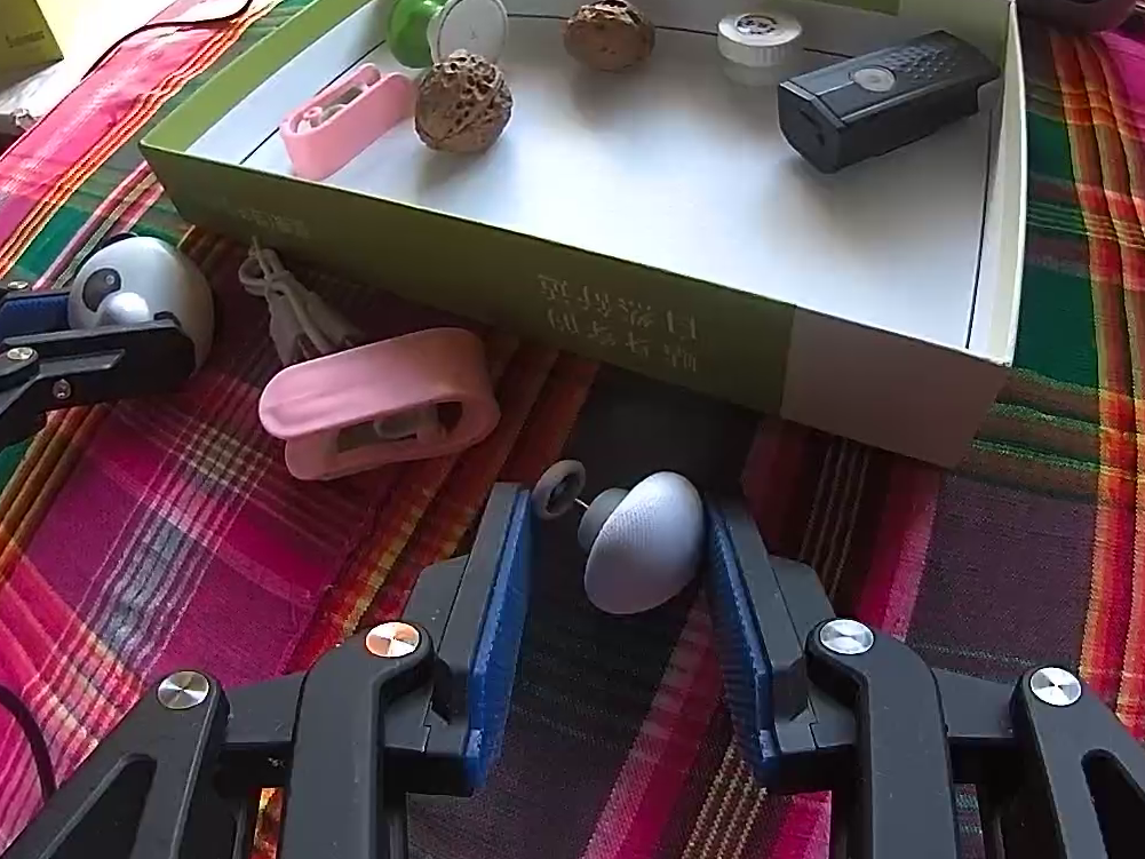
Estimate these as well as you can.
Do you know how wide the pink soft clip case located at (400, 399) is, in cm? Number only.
2.4
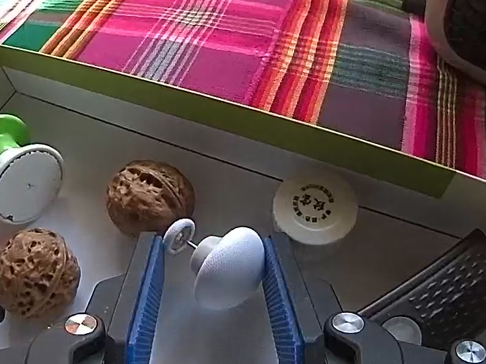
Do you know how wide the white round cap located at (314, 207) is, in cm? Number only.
2.6
